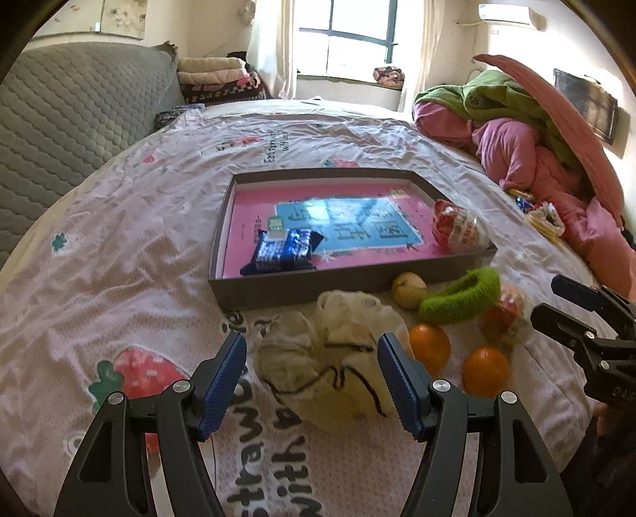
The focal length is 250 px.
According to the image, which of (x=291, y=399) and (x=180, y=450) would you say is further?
(x=291, y=399)

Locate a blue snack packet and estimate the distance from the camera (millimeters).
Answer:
(284, 246), 214 millimeters

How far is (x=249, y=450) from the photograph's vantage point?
119mm

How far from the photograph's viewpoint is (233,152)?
0.47 meters

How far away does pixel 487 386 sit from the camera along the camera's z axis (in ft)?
0.43

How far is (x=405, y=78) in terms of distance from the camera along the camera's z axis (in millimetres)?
2114

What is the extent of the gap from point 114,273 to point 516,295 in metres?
0.40

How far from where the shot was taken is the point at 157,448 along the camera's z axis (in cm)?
10.5

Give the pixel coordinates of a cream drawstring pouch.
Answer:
(341,357)

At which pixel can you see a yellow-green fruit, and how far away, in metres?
(410, 288), 0.192 metres

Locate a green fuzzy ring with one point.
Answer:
(461,296)

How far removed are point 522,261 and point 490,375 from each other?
0.816 ft

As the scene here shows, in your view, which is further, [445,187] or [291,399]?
[445,187]

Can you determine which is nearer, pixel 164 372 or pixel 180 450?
pixel 180 450

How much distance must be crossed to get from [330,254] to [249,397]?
15.9 centimetres

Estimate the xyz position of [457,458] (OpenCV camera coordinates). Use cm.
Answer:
(3.6, 4.7, 4.1)

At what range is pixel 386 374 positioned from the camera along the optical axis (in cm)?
9.7

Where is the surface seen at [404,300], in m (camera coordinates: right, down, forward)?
(0.075, 0.022, 0.194)

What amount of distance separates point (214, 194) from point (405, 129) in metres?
0.72

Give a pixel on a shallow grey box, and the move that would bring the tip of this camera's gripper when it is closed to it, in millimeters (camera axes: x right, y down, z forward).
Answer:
(349, 274), offset (29, -34, 67)

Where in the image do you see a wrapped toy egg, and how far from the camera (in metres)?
[457,231], 0.228 metres

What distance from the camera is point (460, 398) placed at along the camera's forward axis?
63mm

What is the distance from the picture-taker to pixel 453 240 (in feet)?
0.77
